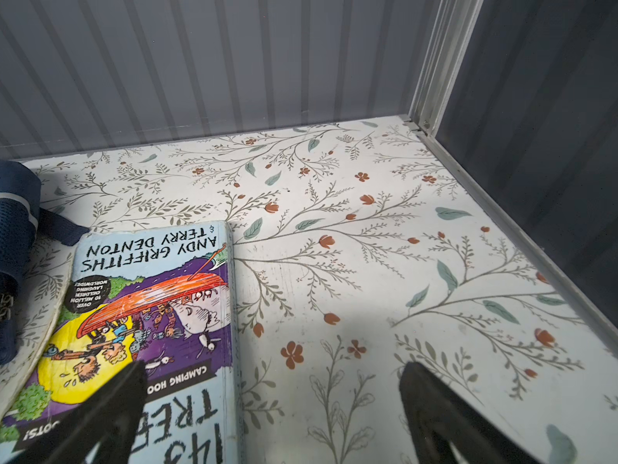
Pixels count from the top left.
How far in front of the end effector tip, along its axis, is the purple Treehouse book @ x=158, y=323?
Around 7.6 cm to go.
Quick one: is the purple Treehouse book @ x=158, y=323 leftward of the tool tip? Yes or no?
Yes.
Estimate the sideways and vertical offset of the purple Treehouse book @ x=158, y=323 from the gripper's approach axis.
It's 8.1 cm to the left and 5.2 cm down.
